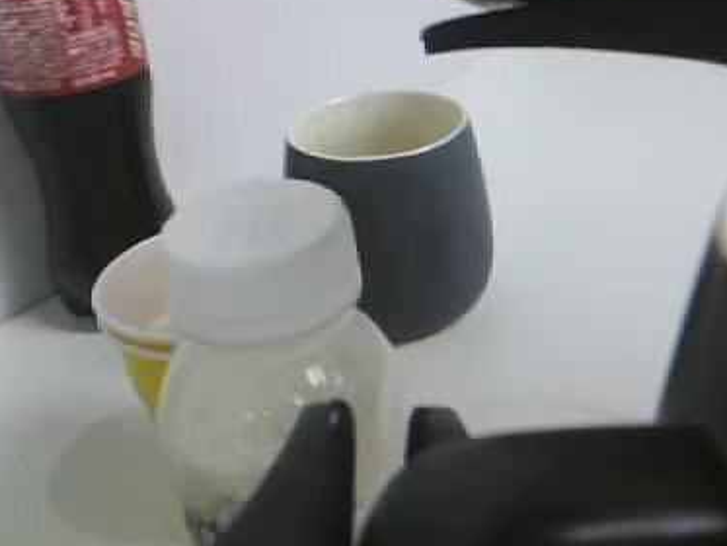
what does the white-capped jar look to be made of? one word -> Plastic
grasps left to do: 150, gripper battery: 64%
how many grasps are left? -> 150 grasps
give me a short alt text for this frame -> Gripper near drink containers on white surface
Say the depth of the spot at pixel (488,451). Give it in cm. Format: JSON -> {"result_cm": 8}
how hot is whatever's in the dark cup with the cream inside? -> Can't tell its temperature from a photo.
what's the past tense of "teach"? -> Taught
Find the depth of the dark grey cup seen at (394,201). Give it in cm. Format: JSON -> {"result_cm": 37}
